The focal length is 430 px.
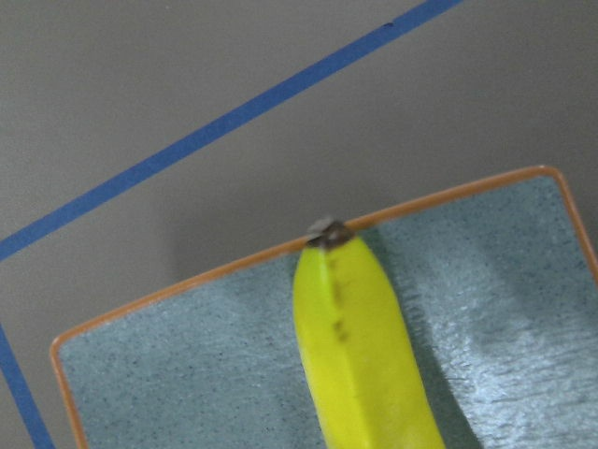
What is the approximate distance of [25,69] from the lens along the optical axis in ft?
0.83

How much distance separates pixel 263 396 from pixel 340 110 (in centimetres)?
15.1

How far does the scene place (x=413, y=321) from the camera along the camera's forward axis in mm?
177

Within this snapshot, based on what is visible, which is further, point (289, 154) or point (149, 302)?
point (289, 154)

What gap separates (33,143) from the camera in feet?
0.82

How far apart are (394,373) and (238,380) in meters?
0.07

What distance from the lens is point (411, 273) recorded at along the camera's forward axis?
17.7 centimetres

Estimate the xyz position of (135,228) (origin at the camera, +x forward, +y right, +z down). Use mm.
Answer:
(243, -91, 1)

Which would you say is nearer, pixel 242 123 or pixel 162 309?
pixel 162 309

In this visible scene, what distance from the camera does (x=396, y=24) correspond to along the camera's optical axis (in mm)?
240

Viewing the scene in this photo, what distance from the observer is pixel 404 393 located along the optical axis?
0.15m

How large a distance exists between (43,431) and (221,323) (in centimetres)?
14.4

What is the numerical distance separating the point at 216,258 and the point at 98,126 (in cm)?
10.2

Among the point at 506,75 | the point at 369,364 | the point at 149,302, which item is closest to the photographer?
the point at 369,364

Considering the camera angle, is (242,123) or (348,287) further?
(242,123)

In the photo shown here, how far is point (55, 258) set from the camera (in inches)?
9.62

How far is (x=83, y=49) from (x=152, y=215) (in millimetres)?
107

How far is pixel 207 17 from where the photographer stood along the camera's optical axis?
248mm

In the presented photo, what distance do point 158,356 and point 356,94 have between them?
166mm

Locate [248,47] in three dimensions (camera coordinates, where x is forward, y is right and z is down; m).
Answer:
(0.245, -0.029, -0.101)

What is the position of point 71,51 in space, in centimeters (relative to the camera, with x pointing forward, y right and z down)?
(25.3, -13.3, -10.2)

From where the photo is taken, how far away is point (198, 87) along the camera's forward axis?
246 millimetres

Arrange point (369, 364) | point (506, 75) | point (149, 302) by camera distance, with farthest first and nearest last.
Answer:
point (506, 75)
point (149, 302)
point (369, 364)
